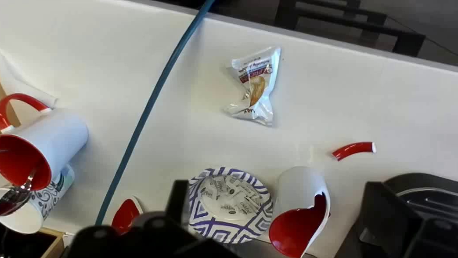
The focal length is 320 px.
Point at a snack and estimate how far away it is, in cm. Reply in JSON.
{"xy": [254, 69], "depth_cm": 40.0}
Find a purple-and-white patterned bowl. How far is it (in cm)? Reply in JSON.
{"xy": [230, 232], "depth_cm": 54.5}
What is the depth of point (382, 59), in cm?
38.5
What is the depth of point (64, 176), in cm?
55.4
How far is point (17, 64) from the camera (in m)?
0.491
